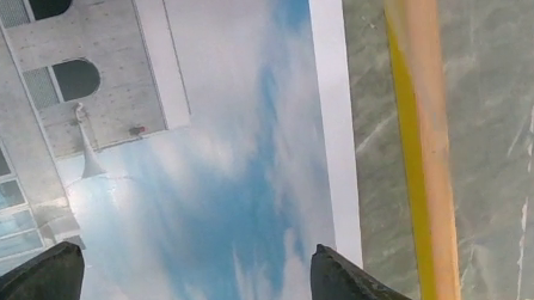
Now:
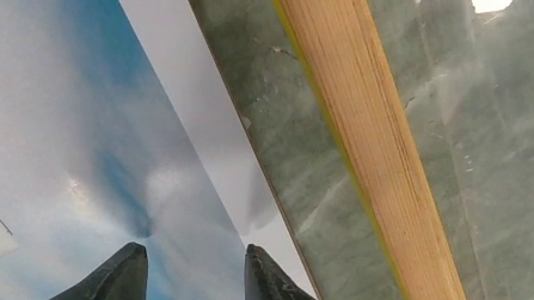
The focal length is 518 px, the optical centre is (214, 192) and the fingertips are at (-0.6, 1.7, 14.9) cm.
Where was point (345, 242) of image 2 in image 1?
[380, 165]
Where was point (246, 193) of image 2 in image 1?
[337, 114]
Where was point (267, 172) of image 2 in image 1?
[351, 104]
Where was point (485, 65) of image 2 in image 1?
[476, 59]
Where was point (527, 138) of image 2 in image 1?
[492, 111]
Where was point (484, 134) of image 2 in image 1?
[469, 104]
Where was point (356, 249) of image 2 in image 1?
[385, 172]
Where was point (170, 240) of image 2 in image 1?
[283, 137]
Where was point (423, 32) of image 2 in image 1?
[448, 33]
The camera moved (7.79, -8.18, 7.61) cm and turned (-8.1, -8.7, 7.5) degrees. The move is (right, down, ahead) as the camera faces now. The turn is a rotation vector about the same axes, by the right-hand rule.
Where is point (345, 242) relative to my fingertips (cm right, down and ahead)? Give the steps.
In image 1: (380, 165)
Lens distortion: small
With the camera's turn undone = (380, 165) rotated by (8.1, 8.7, -7.5) degrees = (466, 57)
Disparity in y = 57 - 242 = -185 px
Pixels from centre = 57 - 192 = -135 px
Depth = (focal length * move down - pixels from centre * move ahead) / disparity = (518 * (-8.18) - (-135) * 7.61) / (-185) = (-4237.24 - (-1027.35)) / (-185) = -3209.89 / (-185) = 17.4 cm
Right of the camera = (x - centre x) * depth / focal length = (345 - 214) * 17.4 / 518 = 4.4 cm
Down from the camera = (y - centre y) * depth / focal length = (242 - 192) * 17.4 / 518 = 1.7 cm
From the fingertips = (right, down, depth) - fingertips = (4.4, 1.7, 17.4) - (-0.6, 1.7, 14.9) = (5.0, 0.0, 2.5) cm
Between the fingers? no
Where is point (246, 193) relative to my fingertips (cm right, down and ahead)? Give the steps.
In image 1: (337, 114)
Lens distortion: small
With the camera's turn undone = (337, 114) rotated by (8.1, 8.7, -7.5) degrees = (412, 9)
Disparity in y = 9 - 193 = -184 px
Pixels from centre = 9 - 192 = -183 px
Depth = (focal length * move down - pixels from centre * move ahead) / disparity = (518 * (-8.18) - (-183) * 7.61) / (-184) = (-4237.24 - (-1392.63)) / (-184) = -2844.61 / (-184) = 15.5 cm
Right of the camera = (x - centre x) * depth / focal length = (246 - 214) * 15.5 / 518 = 1.0 cm
Down from the camera = (y - centre y) * depth / focal length = (193 - 192) * 15.5 / 518 = 0.0 cm
From the fingertips = (right, down, depth) - fingertips = (1.0, 0.0, 15.5) - (-0.6, 1.7, 14.9) = (1.6, -1.7, 0.6) cm
Between the fingers? no
